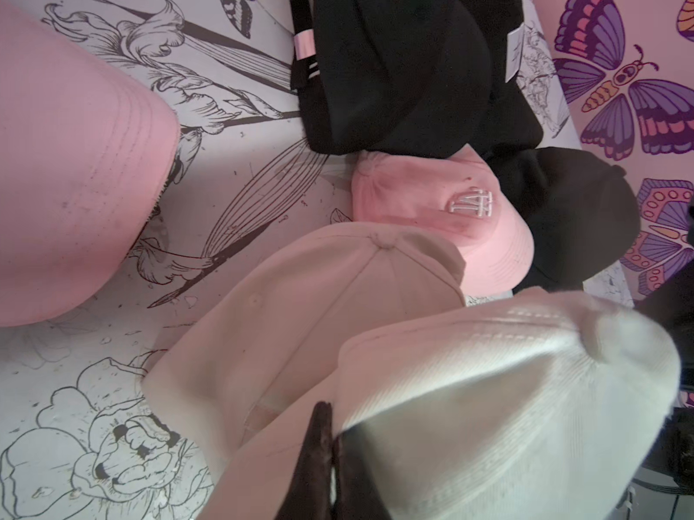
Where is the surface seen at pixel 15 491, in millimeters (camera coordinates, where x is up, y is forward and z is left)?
(-107, 138, 164)

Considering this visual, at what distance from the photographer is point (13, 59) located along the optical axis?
0.411 ft

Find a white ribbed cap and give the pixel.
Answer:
(494, 405)

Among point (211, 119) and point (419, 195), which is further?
point (419, 195)

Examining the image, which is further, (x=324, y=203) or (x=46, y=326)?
(x=324, y=203)

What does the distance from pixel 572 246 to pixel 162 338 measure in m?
0.416

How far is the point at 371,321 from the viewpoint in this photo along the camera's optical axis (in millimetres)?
144

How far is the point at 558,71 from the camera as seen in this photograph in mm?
589

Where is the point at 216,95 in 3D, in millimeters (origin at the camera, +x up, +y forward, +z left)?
(117, 215, 100)

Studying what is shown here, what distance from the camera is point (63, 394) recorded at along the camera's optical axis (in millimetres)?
151

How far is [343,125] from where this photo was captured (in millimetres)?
217

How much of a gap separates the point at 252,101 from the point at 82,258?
16.1 centimetres

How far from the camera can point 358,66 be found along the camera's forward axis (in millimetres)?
201

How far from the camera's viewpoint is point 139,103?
16.0cm

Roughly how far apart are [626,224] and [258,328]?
41.6 centimetres

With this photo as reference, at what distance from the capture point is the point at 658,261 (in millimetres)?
572

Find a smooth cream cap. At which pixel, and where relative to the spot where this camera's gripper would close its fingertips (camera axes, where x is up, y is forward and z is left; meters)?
(314, 306), offset (0.028, 0.046, 0.012)

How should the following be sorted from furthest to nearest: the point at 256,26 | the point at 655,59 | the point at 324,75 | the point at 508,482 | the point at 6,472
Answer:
the point at 655,59
the point at 256,26
the point at 324,75
the point at 6,472
the point at 508,482

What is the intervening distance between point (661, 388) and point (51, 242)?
9.62 inches
